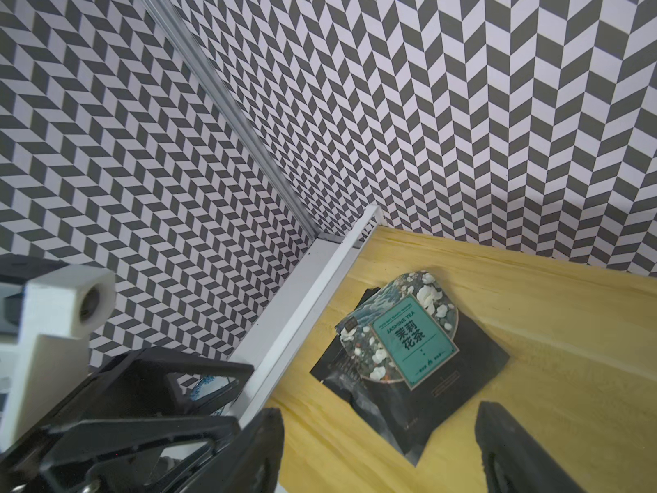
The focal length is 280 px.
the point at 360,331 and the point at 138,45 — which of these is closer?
the point at 360,331

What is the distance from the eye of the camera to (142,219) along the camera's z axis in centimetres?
59.3

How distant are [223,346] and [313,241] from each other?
37.0 cm

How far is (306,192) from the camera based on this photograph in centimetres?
71.4

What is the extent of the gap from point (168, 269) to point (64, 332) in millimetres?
519

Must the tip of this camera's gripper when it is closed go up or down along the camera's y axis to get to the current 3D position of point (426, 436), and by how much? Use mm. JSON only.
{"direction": "down", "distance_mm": 42}

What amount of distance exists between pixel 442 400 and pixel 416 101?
1.113 feet

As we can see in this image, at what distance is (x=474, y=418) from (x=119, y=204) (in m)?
0.649

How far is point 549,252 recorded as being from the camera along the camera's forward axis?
1.269ft

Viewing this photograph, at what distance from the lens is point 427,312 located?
0.602 feet

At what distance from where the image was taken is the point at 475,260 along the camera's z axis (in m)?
0.199

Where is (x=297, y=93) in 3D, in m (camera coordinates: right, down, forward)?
(-0.048, -0.243, 0.490)

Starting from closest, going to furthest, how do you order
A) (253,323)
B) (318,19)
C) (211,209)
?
(318,19), (211,209), (253,323)

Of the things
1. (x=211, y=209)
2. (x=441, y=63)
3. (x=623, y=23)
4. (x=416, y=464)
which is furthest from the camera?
(x=211, y=209)

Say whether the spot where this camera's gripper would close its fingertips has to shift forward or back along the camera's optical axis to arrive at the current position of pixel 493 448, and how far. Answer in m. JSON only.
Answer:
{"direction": "back", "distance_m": 0.023}

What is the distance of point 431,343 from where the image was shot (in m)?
0.170

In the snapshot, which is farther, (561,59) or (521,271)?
(561,59)

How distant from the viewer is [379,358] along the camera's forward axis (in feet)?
0.585

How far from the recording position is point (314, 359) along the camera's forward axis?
0.207 m

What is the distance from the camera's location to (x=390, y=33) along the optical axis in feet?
1.074

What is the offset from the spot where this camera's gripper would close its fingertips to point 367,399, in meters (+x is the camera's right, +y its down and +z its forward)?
(0.013, 0.035, 0.075)

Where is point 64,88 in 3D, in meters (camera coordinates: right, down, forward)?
(-0.409, -0.229, 0.500)

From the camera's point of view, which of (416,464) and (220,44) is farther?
(220,44)

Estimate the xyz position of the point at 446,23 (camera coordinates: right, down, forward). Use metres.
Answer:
(0.125, -0.218, 0.284)

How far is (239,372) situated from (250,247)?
553 millimetres

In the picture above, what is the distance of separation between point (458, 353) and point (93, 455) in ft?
0.675

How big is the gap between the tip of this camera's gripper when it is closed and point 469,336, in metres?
0.105
